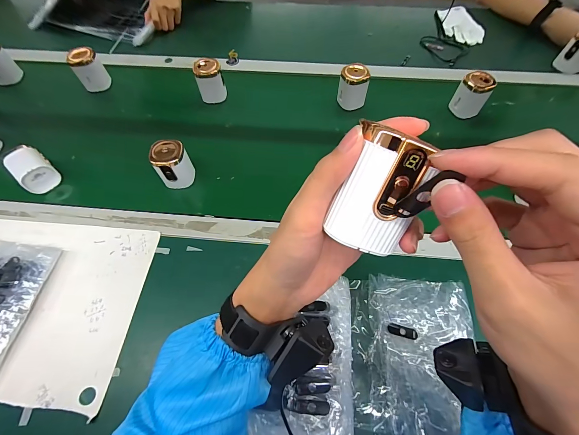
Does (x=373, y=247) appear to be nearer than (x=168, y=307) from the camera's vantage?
Yes

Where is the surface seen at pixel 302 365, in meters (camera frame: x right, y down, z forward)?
(0.015, 0.177, 0.343)

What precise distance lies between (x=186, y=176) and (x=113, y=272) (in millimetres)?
194

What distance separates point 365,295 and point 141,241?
14.47 inches

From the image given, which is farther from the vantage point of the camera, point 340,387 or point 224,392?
point 340,387

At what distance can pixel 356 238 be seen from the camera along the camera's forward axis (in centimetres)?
17.7

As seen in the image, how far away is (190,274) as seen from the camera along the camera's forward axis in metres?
0.46

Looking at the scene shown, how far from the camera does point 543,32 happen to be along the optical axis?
72.0cm

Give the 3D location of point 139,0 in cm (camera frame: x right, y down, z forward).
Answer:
(-44.8, -64.8, 86.0)

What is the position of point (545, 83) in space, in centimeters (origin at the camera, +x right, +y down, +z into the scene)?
(65.8, -34.4, 72.2)

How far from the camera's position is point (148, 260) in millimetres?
460

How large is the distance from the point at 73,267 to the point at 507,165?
0.56m

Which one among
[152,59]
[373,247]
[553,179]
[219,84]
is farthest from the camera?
[152,59]

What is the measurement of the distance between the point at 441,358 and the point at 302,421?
20.1 cm

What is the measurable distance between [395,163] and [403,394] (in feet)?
1.09

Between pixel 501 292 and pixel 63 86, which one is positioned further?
pixel 63 86

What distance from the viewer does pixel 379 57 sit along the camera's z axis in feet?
2.63

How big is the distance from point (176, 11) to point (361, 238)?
2.913ft

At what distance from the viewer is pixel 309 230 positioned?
0.18 metres

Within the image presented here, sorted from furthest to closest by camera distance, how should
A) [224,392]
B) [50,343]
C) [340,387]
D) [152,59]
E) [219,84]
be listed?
[152,59] → [219,84] → [50,343] → [340,387] → [224,392]

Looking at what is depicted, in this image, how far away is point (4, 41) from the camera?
100.1cm

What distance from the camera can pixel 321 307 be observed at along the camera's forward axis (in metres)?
0.38

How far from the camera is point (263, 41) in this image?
0.89 metres
